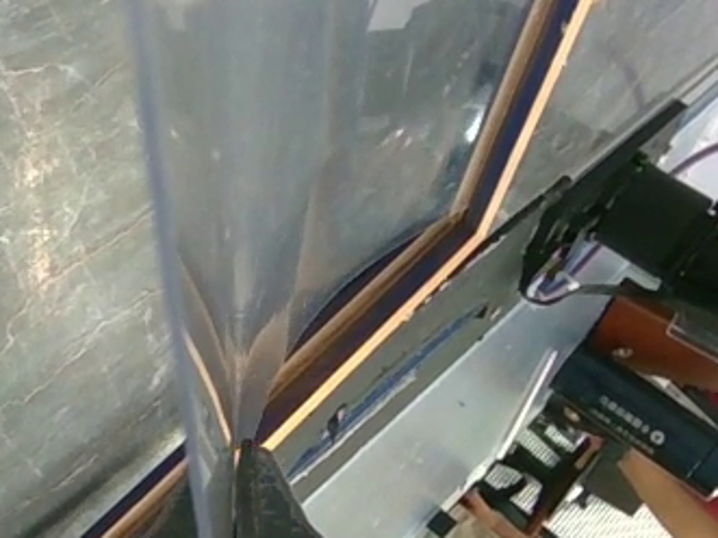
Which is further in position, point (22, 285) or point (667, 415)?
point (667, 415)

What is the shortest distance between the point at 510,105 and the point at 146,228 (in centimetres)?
21.9

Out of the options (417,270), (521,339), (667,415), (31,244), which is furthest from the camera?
(667,415)

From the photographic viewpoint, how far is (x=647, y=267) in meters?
0.647

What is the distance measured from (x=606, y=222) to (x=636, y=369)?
1.651ft

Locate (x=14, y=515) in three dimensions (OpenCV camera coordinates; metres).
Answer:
(-0.105, 0.075, 0.271)

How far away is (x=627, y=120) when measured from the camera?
63.5cm

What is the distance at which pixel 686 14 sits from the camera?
592 mm

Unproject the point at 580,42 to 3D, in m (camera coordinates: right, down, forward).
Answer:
(0.099, -0.102, 0.452)

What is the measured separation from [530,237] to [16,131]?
45.5cm

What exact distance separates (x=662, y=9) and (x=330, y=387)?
0.941 feet

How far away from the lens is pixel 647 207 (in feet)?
2.120

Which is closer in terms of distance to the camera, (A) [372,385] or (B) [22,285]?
(B) [22,285]

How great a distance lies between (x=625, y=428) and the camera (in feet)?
3.482

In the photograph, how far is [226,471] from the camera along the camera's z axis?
0.125 meters

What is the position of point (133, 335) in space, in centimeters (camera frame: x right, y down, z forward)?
(-6.7, 2.0, 27.1)

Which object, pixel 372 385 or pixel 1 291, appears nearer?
pixel 1 291

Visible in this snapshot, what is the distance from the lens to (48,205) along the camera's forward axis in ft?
0.673

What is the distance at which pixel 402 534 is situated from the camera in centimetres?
90.8

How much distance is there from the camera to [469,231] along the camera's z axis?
1.487ft

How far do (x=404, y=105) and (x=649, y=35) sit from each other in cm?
26.6

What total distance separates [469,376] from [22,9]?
0.559m

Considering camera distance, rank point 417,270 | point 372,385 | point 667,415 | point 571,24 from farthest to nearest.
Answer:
point 667,415
point 372,385
point 417,270
point 571,24
